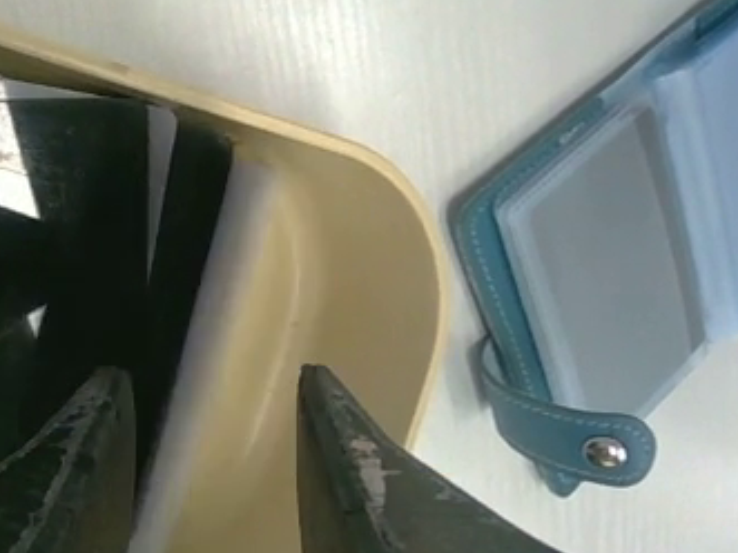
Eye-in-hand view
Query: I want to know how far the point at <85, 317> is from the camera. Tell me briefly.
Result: About 6.8in from the camera.
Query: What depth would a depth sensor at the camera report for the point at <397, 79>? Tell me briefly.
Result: Roughly 9.0in from the viewpoint.
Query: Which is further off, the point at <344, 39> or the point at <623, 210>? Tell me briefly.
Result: The point at <623, 210> is further.
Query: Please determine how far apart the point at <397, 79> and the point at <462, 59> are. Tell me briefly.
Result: My estimate is 0.8in.
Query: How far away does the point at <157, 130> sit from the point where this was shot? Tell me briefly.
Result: Approximately 6.8in.
